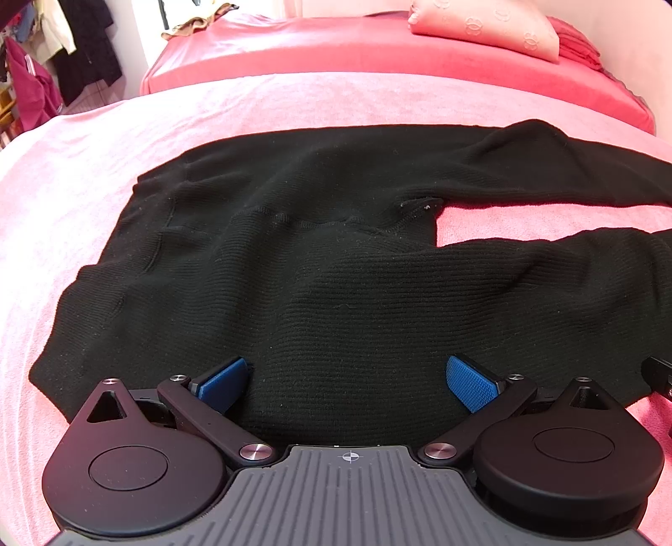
How far is the red bed at pixel (378, 50) from the point at (252, 481)? I need it in meters.
Answer:
Roughly 0.906 metres.
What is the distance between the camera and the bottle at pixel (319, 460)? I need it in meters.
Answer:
I can't answer that: there isn't a bottle in the photo.
How far is the point at (510, 185) from me, looking through this camera? I need it in meters.
Answer:
Roughly 0.224 metres.
